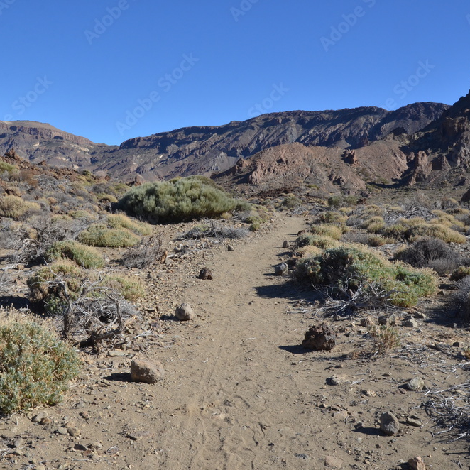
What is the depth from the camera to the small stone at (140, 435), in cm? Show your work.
Edges: (126, 437), (151, 433)
True size across the view ≈ 20.1 cm
Size in pixels = √((151 - 126)² + (437 - 433)²) = 25 px
Focal length ≈ 400 px
Depth = focal length · true size / size in pixels = 400 · 20.1 / 25 = 321.6 cm
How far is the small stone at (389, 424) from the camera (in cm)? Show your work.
Edges: (389, 411), (389, 435)
True size across the view ≈ 18.6 cm
Size in pixels = 435 - 411 = 24 px
Depth = focal length · true size / size in pixels = 400 · 18.6 / 24 = 310.0 cm
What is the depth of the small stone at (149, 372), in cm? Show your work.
Edges: (130, 371), (164, 371)
True size across the view ≈ 34.9 cm
Size in pixels = 164 - 130 = 34 px
Depth = focal length · true size / size in pixels = 400 · 34.9 / 34 = 410.6 cm
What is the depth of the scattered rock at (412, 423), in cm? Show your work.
Edges: (400, 419), (423, 425)
True size across the view ≈ 18.4 cm
Size in pixels = √((423 - 400)² + (425 - 419)²) = 24 px
Depth = focal length · true size / size in pixels = 400 · 18.4 / 24 = 306.7 cm
